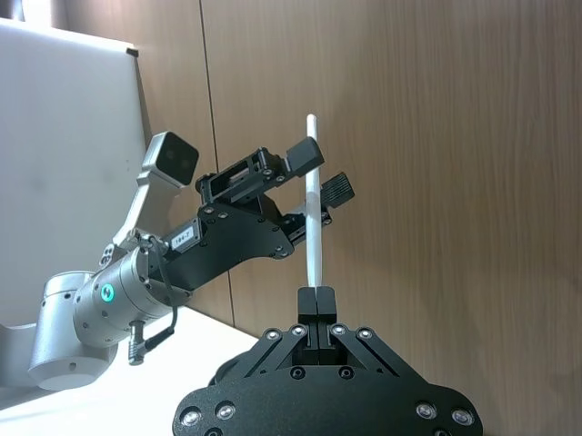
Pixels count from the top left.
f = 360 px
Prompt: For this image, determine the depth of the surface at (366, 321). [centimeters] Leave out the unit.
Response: 48.5

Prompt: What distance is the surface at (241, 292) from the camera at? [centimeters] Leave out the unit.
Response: 70.4

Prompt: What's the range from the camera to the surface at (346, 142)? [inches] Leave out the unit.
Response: 18.2

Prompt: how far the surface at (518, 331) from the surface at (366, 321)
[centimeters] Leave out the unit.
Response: 18.7

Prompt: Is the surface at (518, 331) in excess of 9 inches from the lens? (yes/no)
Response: yes

